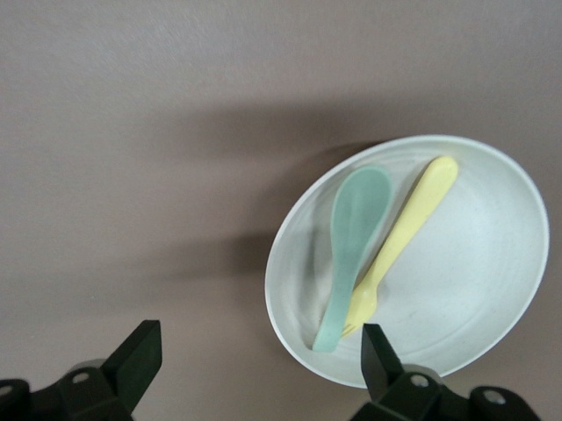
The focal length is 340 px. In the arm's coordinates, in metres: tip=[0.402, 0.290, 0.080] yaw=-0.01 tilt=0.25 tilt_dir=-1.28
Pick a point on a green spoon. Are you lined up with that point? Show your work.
Green spoon: at (362, 201)
Going straight down, the gripper lands at: (259, 260)
Gap right in the image ≈ 0.069 m
Gap up in the image ≈ 0.048 m
Image right, in the arm's axes = (cos(yaw), sin(yaw)) = (cos(-0.01), sin(-0.01)) = (1.000, -0.010)
Image up, in the arm's axes = (-sin(yaw), cos(yaw)) = (0.010, 1.000)
Move = gap right · image right + gap up · image up = 0.069 · (1.000, -0.010) + 0.048 · (0.010, 1.000) = (0.069, 0.047) m
Goal = tip + move = (0.402, 0.290) + (0.069, 0.047) = (0.471, 0.337) m
Length of the move = √(0.069² + 0.047²) = 0.083 m
Lined up (within 0.02 m)? 0.083 ≥ 0.02, so no
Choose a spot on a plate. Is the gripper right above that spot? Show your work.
Plate: at (461, 284)
Going straight down, the gripper lands at: (259, 260)
Gap right in the image ≈ 0.157 m
Gap up in the image ≈ -0.029 m
Image right, in the arm's axes = (cos(yaw), sin(yaw)) = (cos(-0.01), sin(-0.01)) = (1.000, -0.010)
Image up, in the arm's axes = (-sin(yaw), cos(yaw)) = (0.010, 1.000)
Move = gap right · image right + gap up · image up = 0.157 · (1.000, -0.010) + (-0.029) · (0.010, 1.000) = (0.157, -0.031) m
Goal = tip + move = (0.402, 0.290) + (0.157, -0.031) = (0.559, 0.259) m
Length of the move = √(0.157² + (-0.031)²) = 0.160 m
Lined up (within 0.02 m)? 0.160 ≥ 0.02, so no
